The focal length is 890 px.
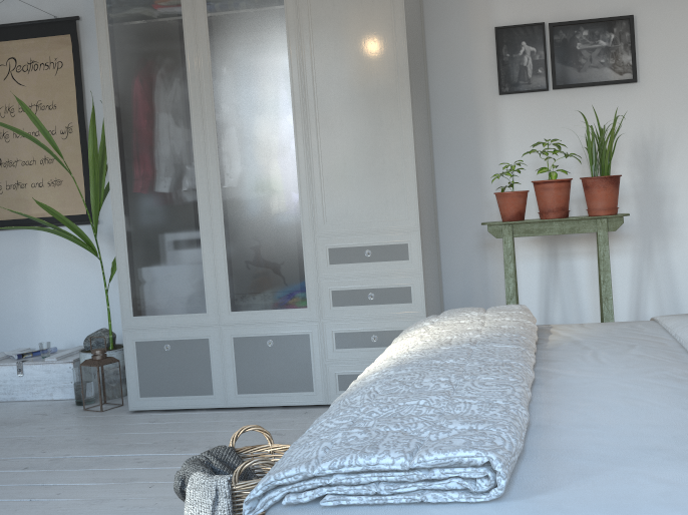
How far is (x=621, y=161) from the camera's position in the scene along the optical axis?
436 cm

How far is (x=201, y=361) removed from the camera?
4164 millimetres

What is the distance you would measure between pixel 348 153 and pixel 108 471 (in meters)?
1.62

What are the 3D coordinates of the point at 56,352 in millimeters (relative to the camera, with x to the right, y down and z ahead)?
(-1560, 514, 4991)

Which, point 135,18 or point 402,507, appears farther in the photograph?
point 135,18

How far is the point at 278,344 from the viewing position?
407 cm

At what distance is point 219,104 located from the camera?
266 inches

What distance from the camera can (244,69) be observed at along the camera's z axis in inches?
269

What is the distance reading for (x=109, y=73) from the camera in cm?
414

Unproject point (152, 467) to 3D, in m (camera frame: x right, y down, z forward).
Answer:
(-0.70, 0.77, 3.36)

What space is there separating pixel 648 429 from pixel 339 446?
1.62 ft

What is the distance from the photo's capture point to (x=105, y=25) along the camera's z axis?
13.5 ft

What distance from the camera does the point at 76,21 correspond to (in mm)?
4961

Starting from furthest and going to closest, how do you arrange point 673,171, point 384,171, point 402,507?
point 673,171 → point 384,171 → point 402,507

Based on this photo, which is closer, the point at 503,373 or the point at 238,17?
the point at 503,373

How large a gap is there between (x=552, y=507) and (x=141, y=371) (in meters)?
3.32

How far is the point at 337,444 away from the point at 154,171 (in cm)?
587

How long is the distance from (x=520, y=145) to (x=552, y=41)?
0.54 m

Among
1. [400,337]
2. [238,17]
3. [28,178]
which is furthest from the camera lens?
[238,17]

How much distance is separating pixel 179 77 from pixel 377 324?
12.3 feet

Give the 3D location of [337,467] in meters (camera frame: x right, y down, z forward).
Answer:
(-0.01, 0.29, 1.24)

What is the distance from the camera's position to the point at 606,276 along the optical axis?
389 cm

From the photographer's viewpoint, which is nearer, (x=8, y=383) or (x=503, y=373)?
(x=503, y=373)
